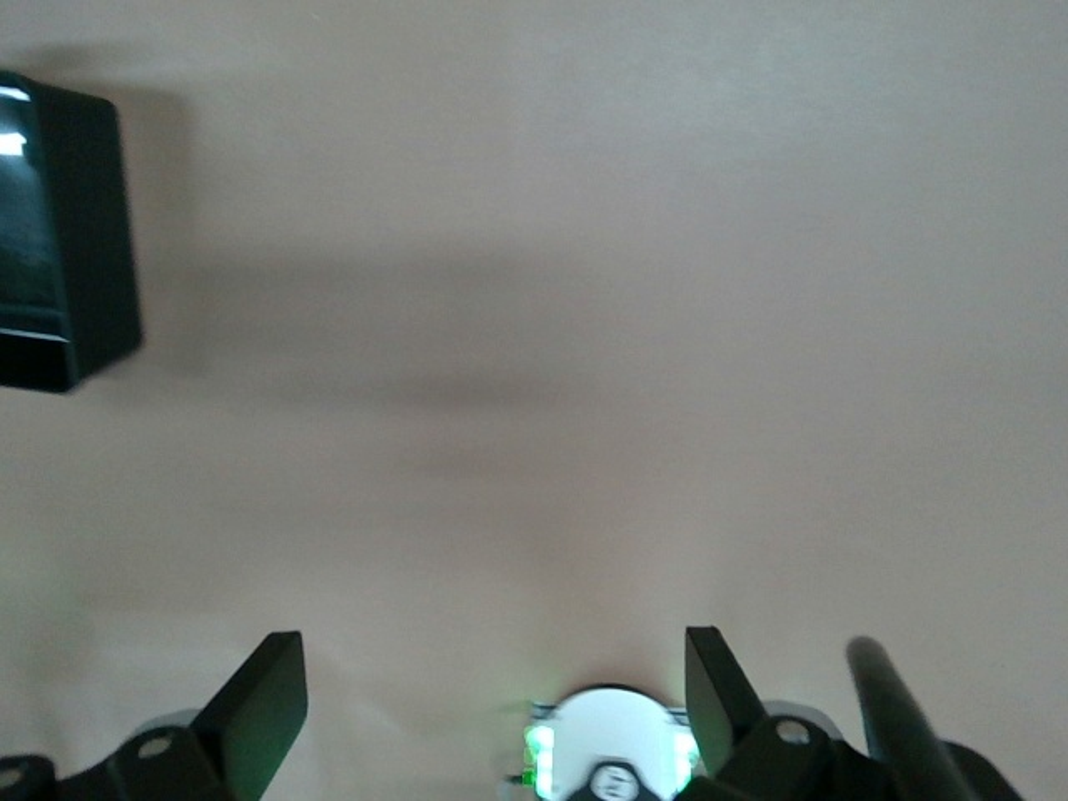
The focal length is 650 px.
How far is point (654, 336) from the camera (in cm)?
57.5
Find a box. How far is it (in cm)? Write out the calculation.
Position in the image: (59, 251)
Endpoints: (71, 90), (71, 387)
Size in the image = 387 - 90 = 297 px
True size ≈ 23.6 cm
Distance = focal length * true size / size in the image = 650 * 23.6 / 297 = 51.6 cm
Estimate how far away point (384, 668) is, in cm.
74.8
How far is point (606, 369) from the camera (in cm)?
59.1
